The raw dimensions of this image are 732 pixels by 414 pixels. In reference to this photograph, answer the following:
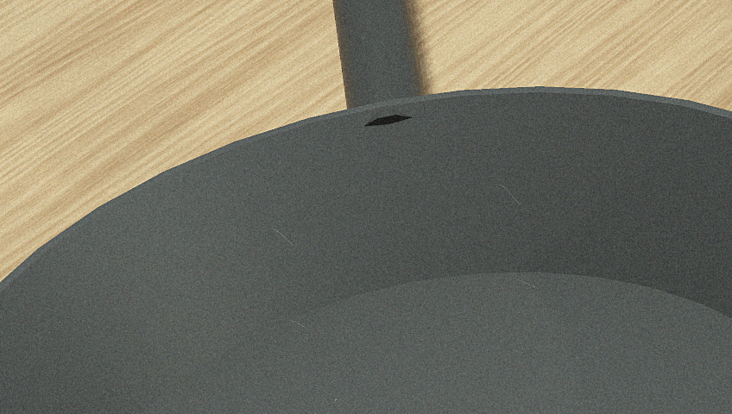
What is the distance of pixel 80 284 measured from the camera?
1.774 feet

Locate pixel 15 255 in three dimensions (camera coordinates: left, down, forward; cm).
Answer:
(10.2, 1.4, 62.4)

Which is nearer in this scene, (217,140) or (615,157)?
(615,157)

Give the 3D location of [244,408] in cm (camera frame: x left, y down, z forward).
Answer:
(3.0, 5.1, 53.7)

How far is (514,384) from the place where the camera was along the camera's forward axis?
52.6cm

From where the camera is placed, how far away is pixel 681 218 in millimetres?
544

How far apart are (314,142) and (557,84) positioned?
11.3cm

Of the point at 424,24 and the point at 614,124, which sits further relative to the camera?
the point at 424,24

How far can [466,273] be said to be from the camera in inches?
22.40

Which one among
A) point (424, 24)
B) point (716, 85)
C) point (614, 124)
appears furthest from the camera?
point (424, 24)

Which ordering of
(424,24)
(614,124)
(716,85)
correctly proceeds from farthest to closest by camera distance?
(424,24) > (716,85) > (614,124)

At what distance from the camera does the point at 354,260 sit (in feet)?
1.869

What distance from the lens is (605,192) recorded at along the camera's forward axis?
0.556m

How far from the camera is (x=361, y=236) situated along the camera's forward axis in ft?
1.869

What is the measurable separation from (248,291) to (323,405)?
0.151 feet

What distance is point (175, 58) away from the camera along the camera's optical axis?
27.99 inches

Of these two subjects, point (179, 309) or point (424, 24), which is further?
point (424, 24)

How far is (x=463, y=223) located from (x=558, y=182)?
0.028m

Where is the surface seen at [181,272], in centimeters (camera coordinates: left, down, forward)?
(4.8, 1.7, 55.6)

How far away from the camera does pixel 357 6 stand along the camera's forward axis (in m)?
0.604

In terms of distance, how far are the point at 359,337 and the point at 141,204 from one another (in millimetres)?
66

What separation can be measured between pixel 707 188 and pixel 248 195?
4.73 inches

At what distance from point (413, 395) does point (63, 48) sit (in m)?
0.254
